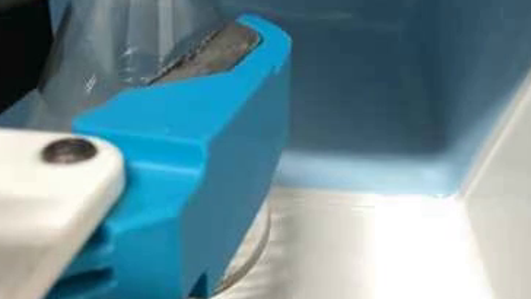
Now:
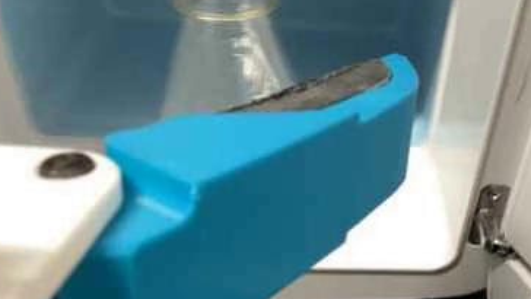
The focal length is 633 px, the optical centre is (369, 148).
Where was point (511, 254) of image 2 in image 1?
out of view
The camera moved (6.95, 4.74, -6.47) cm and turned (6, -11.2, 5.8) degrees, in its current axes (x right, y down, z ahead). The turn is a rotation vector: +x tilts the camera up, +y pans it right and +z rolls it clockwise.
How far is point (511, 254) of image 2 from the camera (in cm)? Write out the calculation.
Same point in image 1: out of view, so can't triangulate
Estimated depth ~ 25.1 cm
